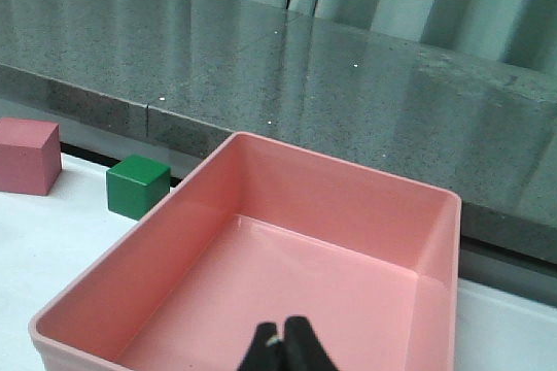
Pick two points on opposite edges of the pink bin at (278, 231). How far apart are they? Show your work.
True size ≈ 26.2 cm
Edges: (61, 292), (454, 309)
Size in the image = √((454 - 61)² + (309 - 292)²) = 393 px
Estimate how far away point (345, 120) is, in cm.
63.2
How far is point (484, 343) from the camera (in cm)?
47.8
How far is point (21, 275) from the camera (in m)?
0.458
